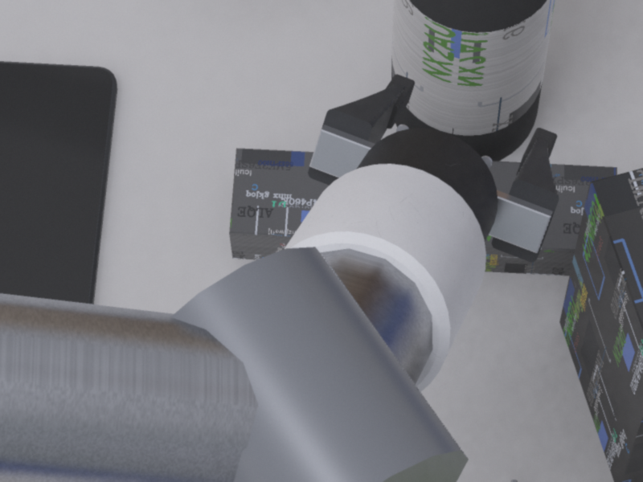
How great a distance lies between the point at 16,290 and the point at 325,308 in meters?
0.479

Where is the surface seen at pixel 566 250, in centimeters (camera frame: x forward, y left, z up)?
(117.4, -11.9, -0.4)

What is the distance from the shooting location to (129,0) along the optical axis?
1.269 m

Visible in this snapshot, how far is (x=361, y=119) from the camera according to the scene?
0.934 meters

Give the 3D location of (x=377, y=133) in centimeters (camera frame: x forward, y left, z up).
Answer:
(95.9, -2.2, 4.3)

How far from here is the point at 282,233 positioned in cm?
117.9

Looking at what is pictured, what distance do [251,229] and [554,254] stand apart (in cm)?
14.9

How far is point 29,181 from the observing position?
1221 mm

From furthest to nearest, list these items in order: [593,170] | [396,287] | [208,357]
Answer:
[593,170] → [396,287] → [208,357]

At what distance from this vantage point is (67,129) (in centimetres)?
123.2

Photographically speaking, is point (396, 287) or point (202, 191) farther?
point (202, 191)

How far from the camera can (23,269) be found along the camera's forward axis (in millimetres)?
1203

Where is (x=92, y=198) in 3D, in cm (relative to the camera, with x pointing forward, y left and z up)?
(121.7, 11.6, 2.1)

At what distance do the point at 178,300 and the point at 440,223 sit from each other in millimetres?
382

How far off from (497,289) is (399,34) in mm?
145

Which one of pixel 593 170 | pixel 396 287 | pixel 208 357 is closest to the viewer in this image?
pixel 208 357

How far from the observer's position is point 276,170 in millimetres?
1192

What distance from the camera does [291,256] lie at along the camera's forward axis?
0.752 meters

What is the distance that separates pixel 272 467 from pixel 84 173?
520 mm

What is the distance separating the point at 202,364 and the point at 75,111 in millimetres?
527

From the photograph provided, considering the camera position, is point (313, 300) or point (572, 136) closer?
point (313, 300)

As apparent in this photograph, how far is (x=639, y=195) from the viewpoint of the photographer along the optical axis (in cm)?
103.3

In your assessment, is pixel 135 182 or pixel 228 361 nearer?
pixel 228 361
